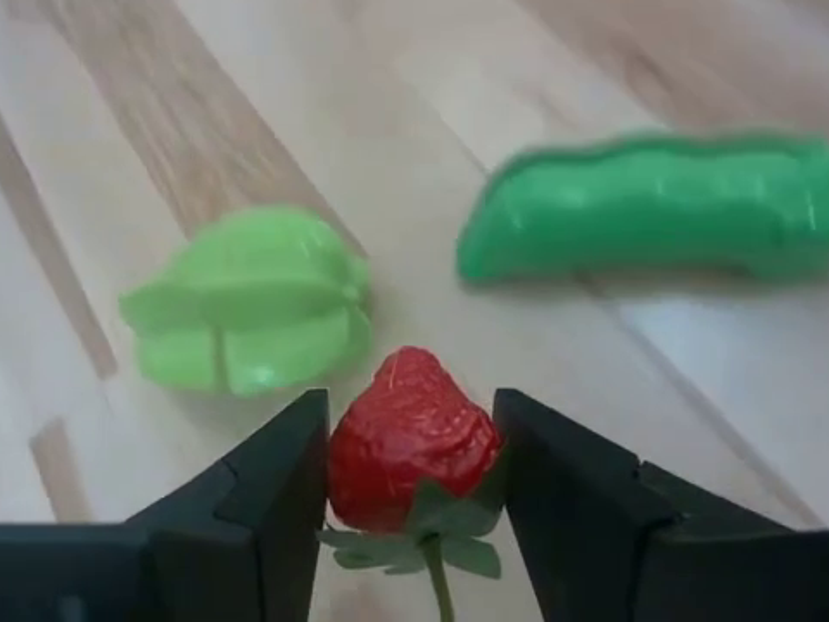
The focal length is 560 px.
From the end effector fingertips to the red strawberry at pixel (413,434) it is 2cm.
